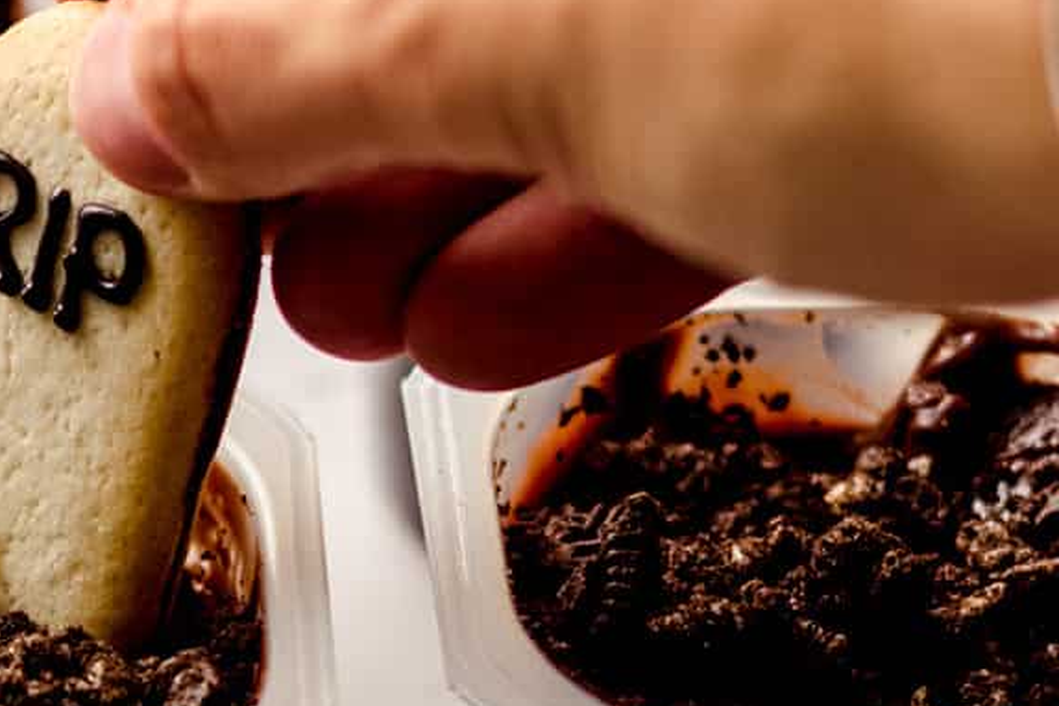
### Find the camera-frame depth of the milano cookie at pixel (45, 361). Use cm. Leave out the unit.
45.3

